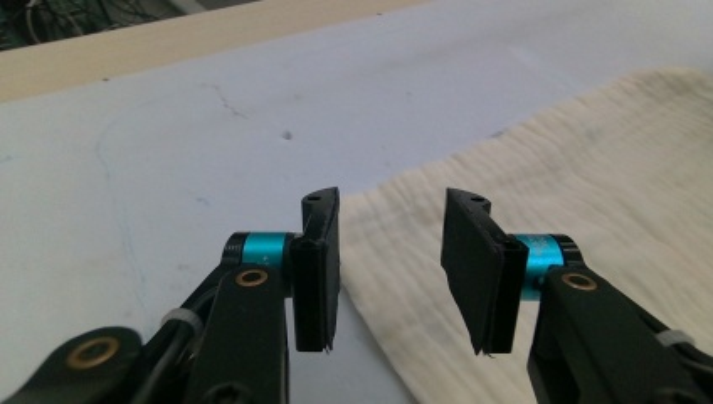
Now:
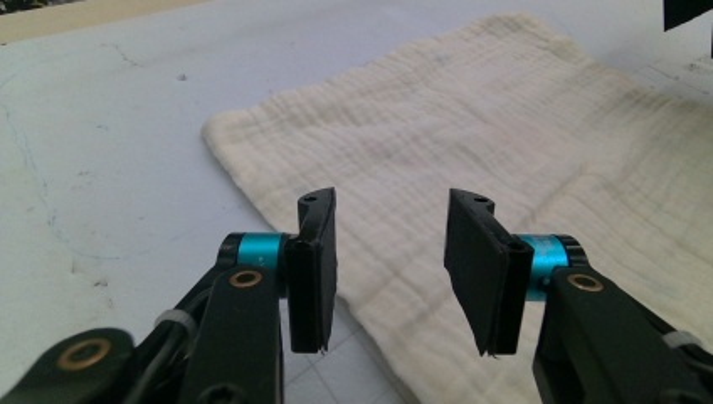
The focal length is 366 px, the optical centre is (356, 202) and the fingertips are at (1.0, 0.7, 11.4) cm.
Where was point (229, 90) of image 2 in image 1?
[340, 157]
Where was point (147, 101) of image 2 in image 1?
[249, 167]
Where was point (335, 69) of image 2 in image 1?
[461, 137]
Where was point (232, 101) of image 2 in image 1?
[344, 174]
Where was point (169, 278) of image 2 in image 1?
out of view
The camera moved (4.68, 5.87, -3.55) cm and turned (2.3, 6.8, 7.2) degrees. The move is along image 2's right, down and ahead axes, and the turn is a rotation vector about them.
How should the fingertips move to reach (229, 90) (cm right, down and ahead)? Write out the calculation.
In image 1: (340, 157)
Lens distortion: small
With the camera's turn undone = (340, 157) rotated by (-2.3, -6.8, -7.2) degrees = (292, 176)
Disparity in y = 176 - 90 = 86 px
Pixels from centre = 176 - 202 = -26 px
Depth = (focal length * move down - pixels from centre * move ahead) / disparity = (366 * 5.87 - (-26) * (-3.55)) / 86 = (2148.42 - 92.3) / 86 = 2056.12 / 86 = 23.9 cm
Right of the camera = (x - centre x) * depth / focal length = (229 - 356) * 23.9 / 366 = -8.3 cm
Down from the camera = (y - centre y) * depth / focal length = (90 - 202) * 23.9 / 366 = -7.3 cm
From the fingertips = (right, down, depth) - fingertips = (-8.3, -7.3, 23.9) - (1.0, 0.7, 11.4) = (-9.3, -8.0, 12.5) cm
If I closed now, would that point be between the fingertips? no
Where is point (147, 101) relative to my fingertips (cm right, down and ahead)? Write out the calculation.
In image 1: (249, 167)
Lens distortion: small
With the camera's turn undone = (249, 167) rotated by (-2.3, -6.8, -7.2) degrees = (198, 198)
Disparity in y = 198 - 101 = 97 px
Pixels from centre = 198 - 202 = -4 px
Depth = (focal length * move down - pixels from centre * move ahead) / disparity = (366 * 5.87 - (-4) * (-3.55)) / 97 = (2148.42 - 14.2) / 97 = 2134.22 / 97 = 22.0 cm
Right of the camera ~ -12.7 cm
Down from the camera ~ -6.1 cm
From the fingertips = (right, down, depth) - fingertips = (-12.7, -6.1, 22.0) - (1.0, 0.7, 11.4) = (-13.7, -6.8, 10.6) cm
If I closed now, would that point be between the fingertips? no
